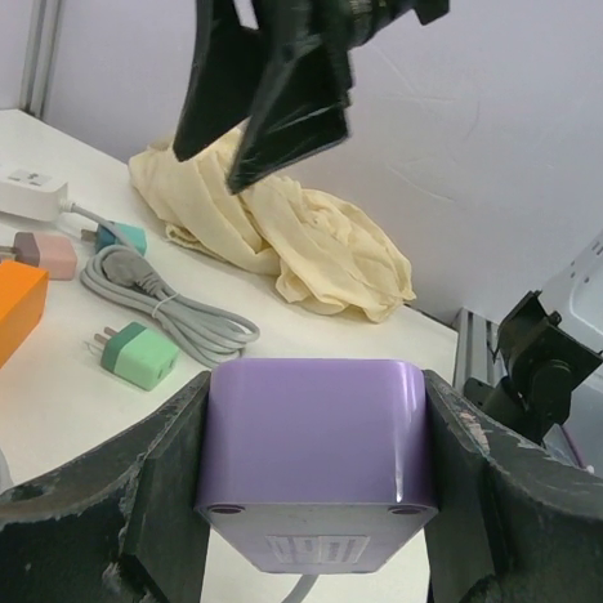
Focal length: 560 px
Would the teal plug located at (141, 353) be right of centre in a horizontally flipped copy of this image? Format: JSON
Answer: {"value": "yes"}
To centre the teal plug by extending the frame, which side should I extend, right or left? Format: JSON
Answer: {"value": "left"}
